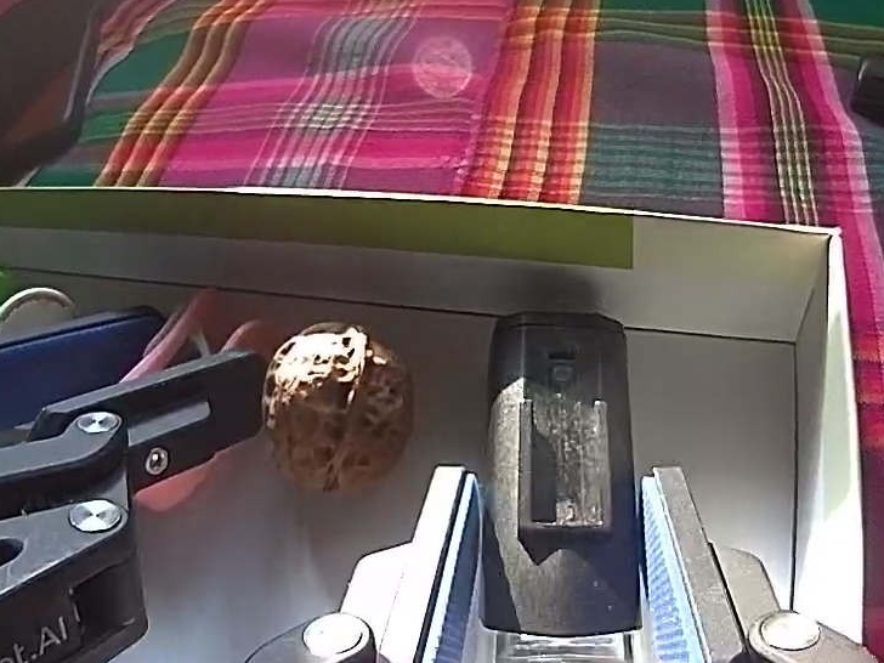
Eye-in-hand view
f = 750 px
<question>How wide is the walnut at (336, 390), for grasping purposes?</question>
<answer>27 millimeters</answer>
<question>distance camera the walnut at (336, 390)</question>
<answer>128 millimeters</answer>
